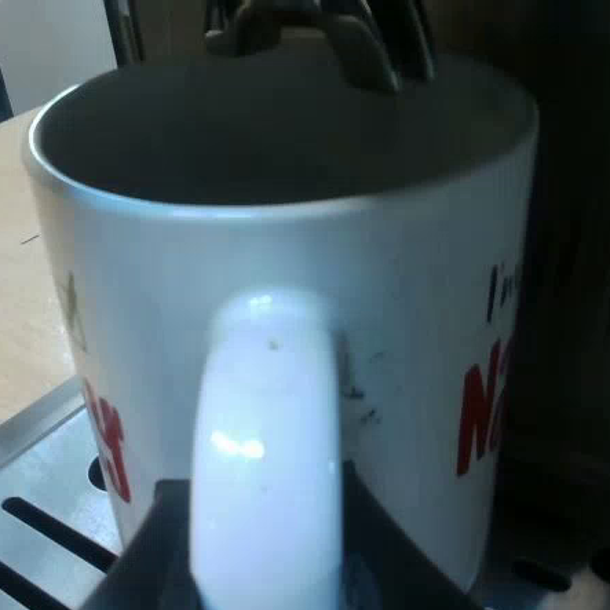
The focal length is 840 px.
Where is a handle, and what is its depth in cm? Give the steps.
Location: (266, 456)
Opposite edges: (192, 476), (342, 476)
Size in the image = 342 - 192 = 150 px
True size ≈ 1.7 cm
Distance from the camera = focal length * true size / size in the image = 840 * 1.7 / 150 = 9.5 cm
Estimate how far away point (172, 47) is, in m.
0.207
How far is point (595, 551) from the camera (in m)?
0.174
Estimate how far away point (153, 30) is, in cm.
20.7
